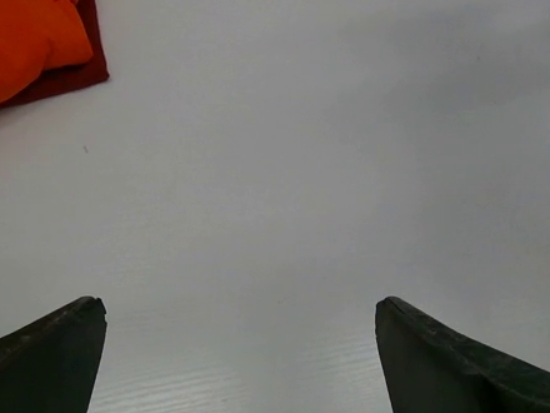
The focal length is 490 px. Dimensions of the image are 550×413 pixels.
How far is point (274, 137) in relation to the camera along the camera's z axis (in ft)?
1.372

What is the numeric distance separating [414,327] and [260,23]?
41.7 centimetres

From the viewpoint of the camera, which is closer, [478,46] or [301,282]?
[301,282]

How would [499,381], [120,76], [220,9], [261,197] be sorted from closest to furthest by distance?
1. [499,381]
2. [261,197]
3. [120,76]
4. [220,9]

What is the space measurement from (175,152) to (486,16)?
0.337 m

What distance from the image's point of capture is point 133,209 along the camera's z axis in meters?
0.377

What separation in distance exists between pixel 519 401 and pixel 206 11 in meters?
0.472

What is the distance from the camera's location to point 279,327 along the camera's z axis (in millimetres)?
343

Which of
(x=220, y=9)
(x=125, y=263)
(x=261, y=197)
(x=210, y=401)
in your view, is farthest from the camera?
(x=220, y=9)

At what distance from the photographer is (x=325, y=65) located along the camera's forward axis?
0.458 m

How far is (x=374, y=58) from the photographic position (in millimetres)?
466

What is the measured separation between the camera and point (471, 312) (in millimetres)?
359

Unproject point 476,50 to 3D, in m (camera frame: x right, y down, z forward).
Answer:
(0.191, -0.146, 0.480)

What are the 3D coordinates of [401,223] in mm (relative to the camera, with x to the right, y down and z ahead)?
(100, 14, 389)

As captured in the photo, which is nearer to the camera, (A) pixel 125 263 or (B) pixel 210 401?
(B) pixel 210 401

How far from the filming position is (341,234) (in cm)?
38.1

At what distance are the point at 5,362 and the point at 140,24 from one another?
0.431 m

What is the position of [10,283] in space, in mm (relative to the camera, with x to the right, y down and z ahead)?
(-191, 55, 343)

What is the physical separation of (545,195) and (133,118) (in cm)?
35.0

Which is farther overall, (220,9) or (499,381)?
(220,9)

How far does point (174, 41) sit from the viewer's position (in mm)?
459

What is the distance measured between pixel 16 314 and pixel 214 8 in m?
0.327

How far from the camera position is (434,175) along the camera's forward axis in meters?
0.412
